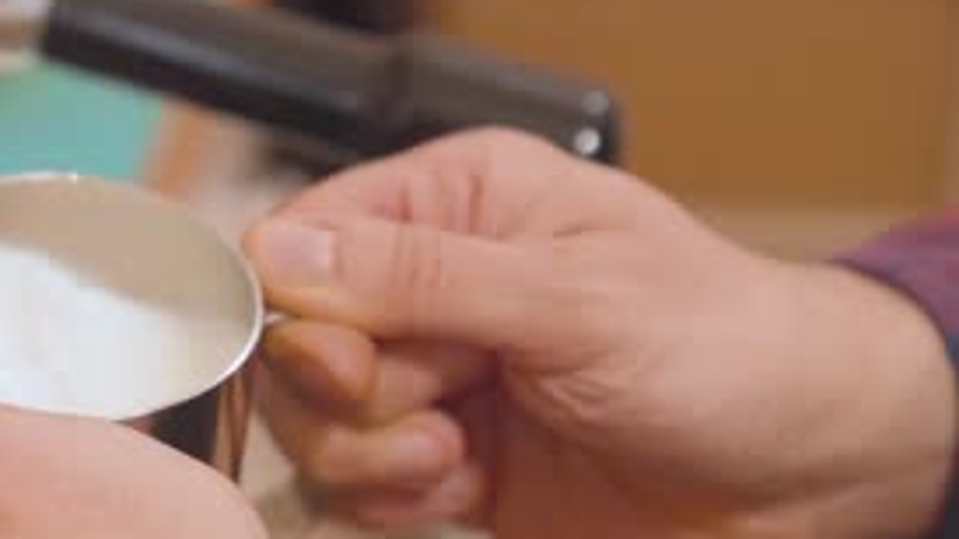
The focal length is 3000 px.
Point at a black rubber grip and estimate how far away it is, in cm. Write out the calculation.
Position in the image: (316, 68)
Endpoints: (50, 19), (617, 131)
Size in the image = √((617 - 50)² + (131 - 19)²) = 578 px
Physical size ≈ 12.4 cm
Depth = focal length · physical size / size in the image = 3000 · 12.4 / 578 = 64.4 cm
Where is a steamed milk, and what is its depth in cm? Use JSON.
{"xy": [50, 334], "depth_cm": 58.4}
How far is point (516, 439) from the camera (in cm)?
68.5
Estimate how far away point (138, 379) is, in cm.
58.4
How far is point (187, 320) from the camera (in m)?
0.588
